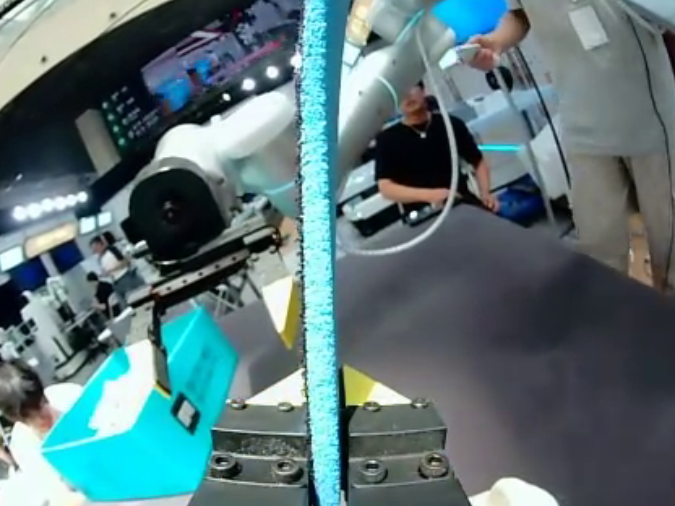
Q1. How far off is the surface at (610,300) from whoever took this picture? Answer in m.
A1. 0.325 meters

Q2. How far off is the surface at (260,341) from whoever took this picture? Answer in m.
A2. 0.731 meters

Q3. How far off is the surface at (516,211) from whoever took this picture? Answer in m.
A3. 2.099 meters

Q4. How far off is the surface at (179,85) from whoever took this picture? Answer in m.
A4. 4.983 meters

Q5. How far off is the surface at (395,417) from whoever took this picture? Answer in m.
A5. 0.080 meters

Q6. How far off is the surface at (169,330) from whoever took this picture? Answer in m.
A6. 0.673 meters

